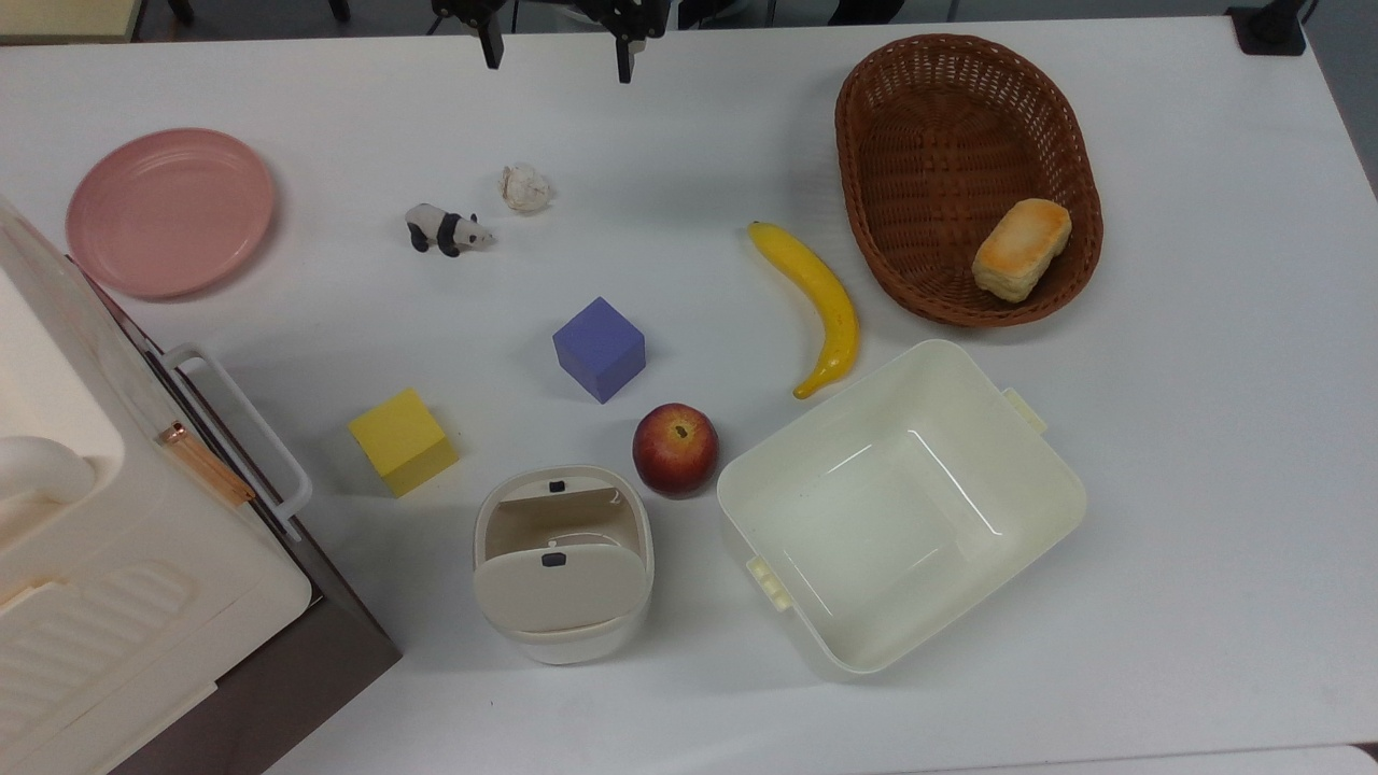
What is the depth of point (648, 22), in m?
0.603
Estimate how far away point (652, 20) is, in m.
0.602
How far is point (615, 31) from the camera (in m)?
0.614
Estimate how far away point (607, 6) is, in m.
0.599
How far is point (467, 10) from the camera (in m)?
0.620
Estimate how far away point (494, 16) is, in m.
0.644
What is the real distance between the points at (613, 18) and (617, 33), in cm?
1.3
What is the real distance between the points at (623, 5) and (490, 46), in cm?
9.7
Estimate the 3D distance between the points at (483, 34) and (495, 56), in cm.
2.4
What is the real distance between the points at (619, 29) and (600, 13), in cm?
1.9
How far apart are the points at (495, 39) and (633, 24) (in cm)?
10.4
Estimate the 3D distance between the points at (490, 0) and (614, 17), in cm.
7.8
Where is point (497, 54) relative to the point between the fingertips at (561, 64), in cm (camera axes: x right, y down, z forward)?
-4.3, -0.5, -0.4
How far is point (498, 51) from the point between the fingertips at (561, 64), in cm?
4.4
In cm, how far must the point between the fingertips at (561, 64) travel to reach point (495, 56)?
4.5
